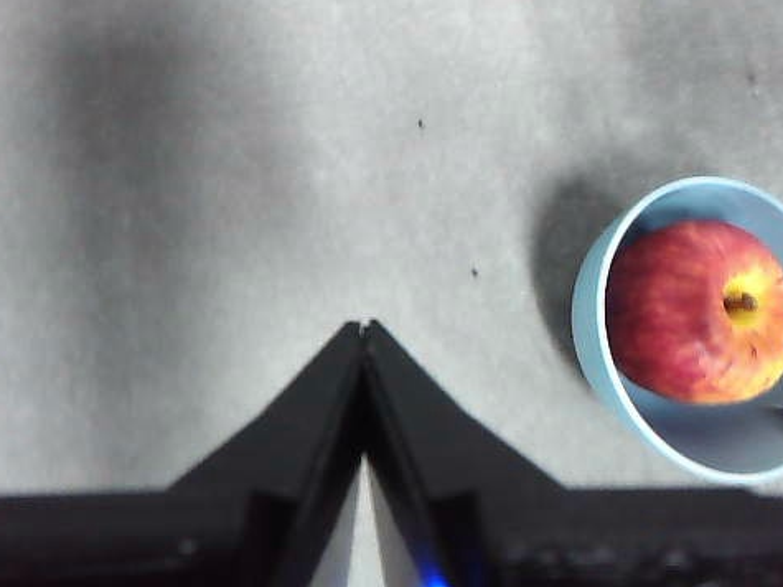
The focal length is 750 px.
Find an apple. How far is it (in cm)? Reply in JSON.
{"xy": [699, 299], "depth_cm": 29.3}
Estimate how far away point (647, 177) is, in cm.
37.6
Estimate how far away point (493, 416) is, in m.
0.33
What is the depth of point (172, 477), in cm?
29.0
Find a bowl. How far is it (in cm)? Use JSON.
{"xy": [732, 444], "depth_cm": 31.5}
